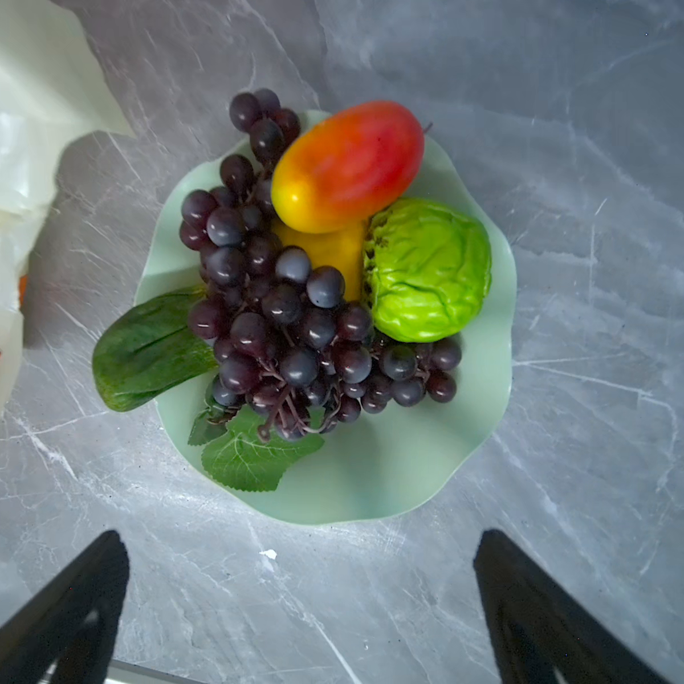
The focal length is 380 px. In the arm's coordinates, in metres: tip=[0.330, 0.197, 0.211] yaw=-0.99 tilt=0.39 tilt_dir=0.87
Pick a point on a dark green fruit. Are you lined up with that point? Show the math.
Dark green fruit: pixel (152, 349)
Spot straight below the gripper: (333, 377)
Offset right in the picture ≈ -0.090 m
Offset up in the picture ≈ 0.033 m
Picture right, in the arm's axes = (cos(yaw), sin(yaw)) = (cos(-0.99), sin(-0.99)) = (0.549, -0.836)
Picture up, in the arm's axes = (-sin(yaw), cos(yaw)) = (0.836, 0.549)
Move = offset right · picture right + offset up · picture up = -0.090 · (0.549, -0.836) + 0.033 · (0.836, 0.549) = (-0.022, 0.093) m
New position = tip + move = (0.330, 0.197) + (-0.022, 0.093) = (0.308, 0.290) m
Length of the move = √((-0.022)² + 0.093²) = 0.096 m
Lined up (within 0.02 m)? 0.096 ≥ 0.02, so no
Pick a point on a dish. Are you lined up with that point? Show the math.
Dish: pixel (394, 473)
Spot straight below the gripper: (333, 377)
Offset right in the picture ≈ 0.042 m
Offset up in the picture ≈ -0.049 m
Picture right, in the arm's axes = (cos(yaw), sin(yaw)) = (cos(-0.99), sin(-0.99)) = (0.549, -0.836)
Picture up, in the arm's axes = (-sin(yaw), cos(yaw)) = (0.836, 0.549)
Move = offset right · picture right + offset up · picture up = 0.042 · (0.549, -0.836) + (-0.049) · (0.836, 0.549) = (-0.018, -0.062) m
New position = tip + move = (0.330, 0.197) + (-0.018, -0.062) = (0.312, 0.135) m
Length of the move = √((-0.018)² + (-0.062)²) = 0.065 m
Lined up (within 0.02 m)? 0.065 ≥ 0.02, so no
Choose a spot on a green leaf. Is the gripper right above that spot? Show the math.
Green leaf: pixel (252, 456)
Spot straight below the gripper: (333, 377)
Offset right in the picture ≈ -0.046 m
Offset up in the picture ≈ -0.031 m
Picture right, in the arm's axes = (cos(yaw), sin(yaw)) = (cos(-0.99), sin(-0.99)) = (0.549, -0.836)
Picture up, in the arm's axes = (-sin(yaw), cos(yaw)) = (0.836, 0.549)
Move = offset right · picture right + offset up · picture up = -0.046 · (0.549, -0.836) + (-0.031) · (0.836, 0.549) = (-0.051, 0.021) m
New position = tip + move = (0.330, 0.197) + (-0.051, 0.021) = (0.279, 0.218) m
Length of the move = √((-0.051)² + 0.021²) = 0.055 m
Lined up (within 0.02 m)? 0.055 ≥ 0.02, so no
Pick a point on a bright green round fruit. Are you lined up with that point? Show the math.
Bright green round fruit: pixel (427, 272)
Spot straight below the gripper: (333, 377)
Offset right in the picture ≈ 0.048 m
Offset up in the picture ≈ 0.069 m
Picture right, in the arm's axes = (cos(yaw), sin(yaw)) = (cos(-0.99), sin(-0.99)) = (0.549, -0.836)
Picture up, in the arm's axes = (-sin(yaw), cos(yaw)) = (0.836, 0.549)
Move = offset right · picture right + offset up · picture up = 0.048 · (0.549, -0.836) + 0.069 · (0.836, 0.549) = (0.084, -0.002) m
New position = tip + move = (0.330, 0.197) + (0.084, -0.002) = (0.414, 0.195) m
Length of the move = √(0.084² + (-0.002)²) = 0.084 m
Lined up (within 0.02 m)? 0.084 ≥ 0.02, so no
